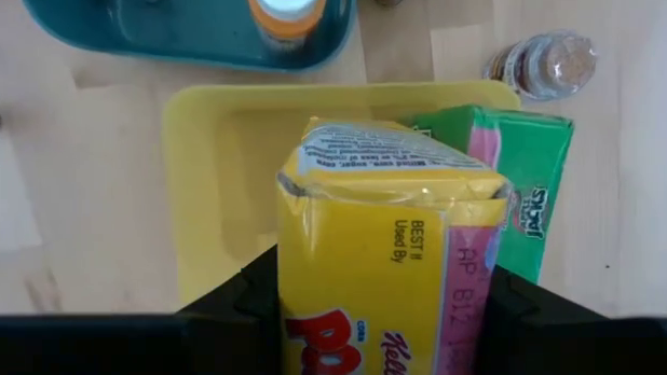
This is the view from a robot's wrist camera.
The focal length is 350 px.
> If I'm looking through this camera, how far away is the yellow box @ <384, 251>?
6.1 cm.
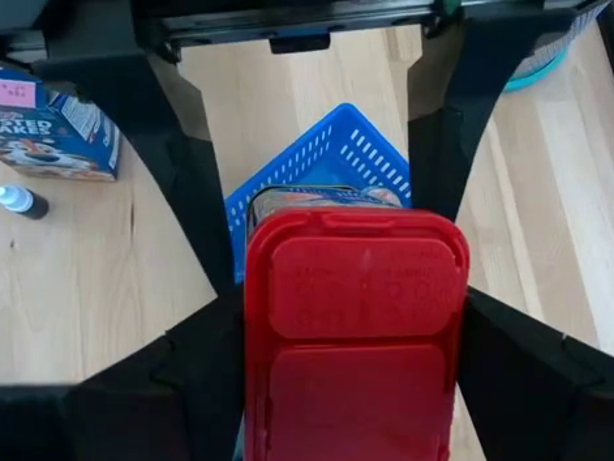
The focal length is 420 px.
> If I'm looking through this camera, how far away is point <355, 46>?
39.5 cm.
